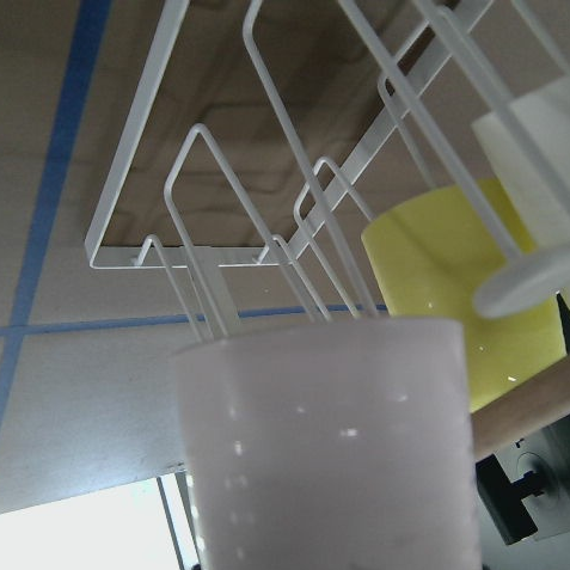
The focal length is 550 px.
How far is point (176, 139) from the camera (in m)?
0.252
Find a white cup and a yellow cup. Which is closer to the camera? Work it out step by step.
White cup: pixel (326, 433), depth ≈ 8.9 cm
Yellow cup: pixel (431, 251), depth ≈ 20.8 cm
Comparison: 8.9 < 20.8
Closer to the camera: white cup
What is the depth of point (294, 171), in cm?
30.2
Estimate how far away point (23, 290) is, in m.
0.304
